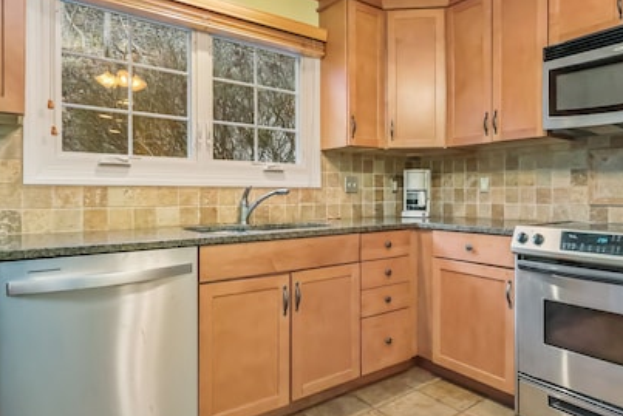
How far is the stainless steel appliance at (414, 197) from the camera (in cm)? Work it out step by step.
Endpoints: (417, 168), (415, 218)
Actual size: about 35.4 cm
Size in pixels = sqrt((417 - 415)^2 + (218 - 168)^2) = 50 px
Focal length: about 430 px
Depth = focal length * actual size / size in pixels = 430 * 35.4 / 50 = 304.4 cm
